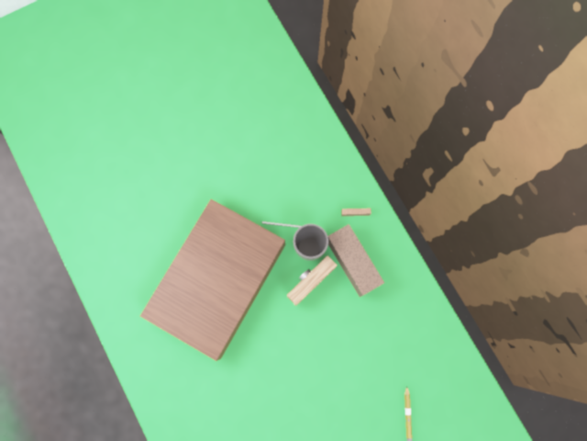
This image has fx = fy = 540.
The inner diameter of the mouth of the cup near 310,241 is 53 mm.
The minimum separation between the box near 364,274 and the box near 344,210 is 24 mm.
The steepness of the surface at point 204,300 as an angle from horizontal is 0°.
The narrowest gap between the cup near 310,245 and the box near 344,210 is 59 mm.
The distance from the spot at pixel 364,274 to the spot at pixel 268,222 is 202 mm.
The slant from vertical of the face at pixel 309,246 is 90°.
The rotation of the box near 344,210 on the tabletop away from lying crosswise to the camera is 1°.
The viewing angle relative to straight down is 11°.
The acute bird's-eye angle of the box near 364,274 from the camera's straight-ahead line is 31°.
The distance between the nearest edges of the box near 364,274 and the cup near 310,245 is 5 mm.
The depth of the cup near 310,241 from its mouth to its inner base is 83 mm.
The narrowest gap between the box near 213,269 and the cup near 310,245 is 15 mm.
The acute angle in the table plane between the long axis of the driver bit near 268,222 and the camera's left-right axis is 7°.
